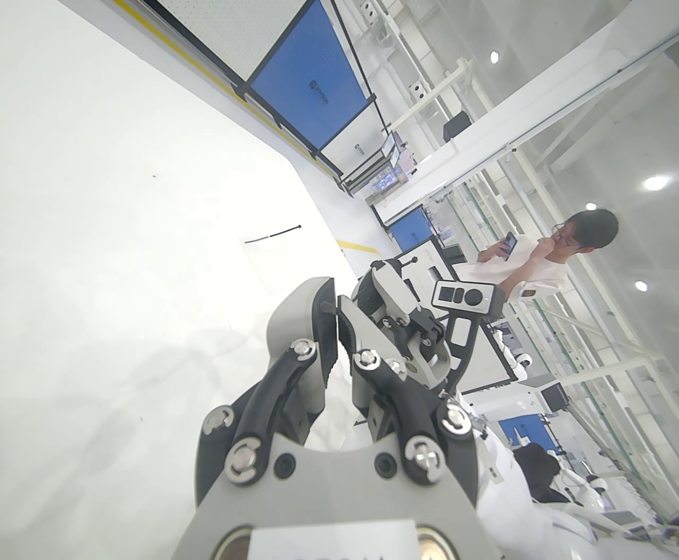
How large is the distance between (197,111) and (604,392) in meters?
5.663

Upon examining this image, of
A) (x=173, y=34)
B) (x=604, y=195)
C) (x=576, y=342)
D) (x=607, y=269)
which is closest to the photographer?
(x=173, y=34)

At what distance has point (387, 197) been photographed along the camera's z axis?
3758 mm

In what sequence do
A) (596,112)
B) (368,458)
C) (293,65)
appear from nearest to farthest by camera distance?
(368,458) → (293,65) → (596,112)

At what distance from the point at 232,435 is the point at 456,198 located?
190.26 inches

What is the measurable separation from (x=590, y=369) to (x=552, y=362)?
1.629 ft

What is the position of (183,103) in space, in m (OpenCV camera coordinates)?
(-0.228, -0.288, 0.353)

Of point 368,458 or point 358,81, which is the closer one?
point 368,458

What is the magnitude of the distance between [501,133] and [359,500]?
3.612m

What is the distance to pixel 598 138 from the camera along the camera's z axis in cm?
252.7

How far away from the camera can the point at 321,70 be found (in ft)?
6.894

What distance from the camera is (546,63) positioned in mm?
2469

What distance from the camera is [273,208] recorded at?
0.451 m

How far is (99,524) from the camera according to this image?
114 millimetres

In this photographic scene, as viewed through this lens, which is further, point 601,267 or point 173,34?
point 601,267

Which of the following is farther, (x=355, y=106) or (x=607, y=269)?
(x=607, y=269)

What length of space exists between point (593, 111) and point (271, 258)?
404.0cm

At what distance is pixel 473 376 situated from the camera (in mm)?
1177

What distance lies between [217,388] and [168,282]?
10.2cm

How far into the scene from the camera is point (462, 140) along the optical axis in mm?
2868

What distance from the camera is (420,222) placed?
388.6 cm

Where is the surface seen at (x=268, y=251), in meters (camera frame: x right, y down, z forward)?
(-0.103, -0.068, 0.368)

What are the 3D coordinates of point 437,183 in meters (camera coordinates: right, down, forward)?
(1.364, -1.491, 3.182)
